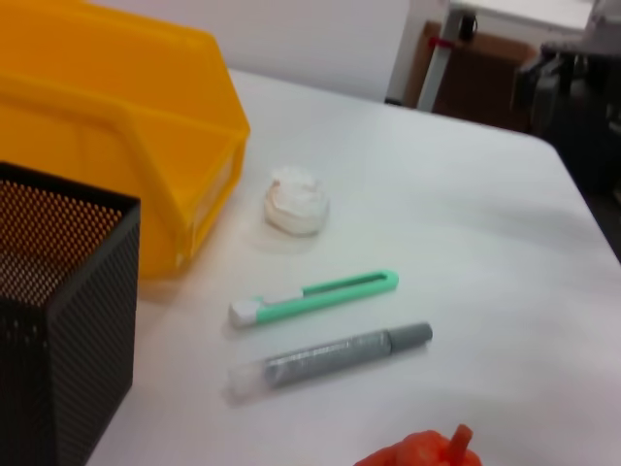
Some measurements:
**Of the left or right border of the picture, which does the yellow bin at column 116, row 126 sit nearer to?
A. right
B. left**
B

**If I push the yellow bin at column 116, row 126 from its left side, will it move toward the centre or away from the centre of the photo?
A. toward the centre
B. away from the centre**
A

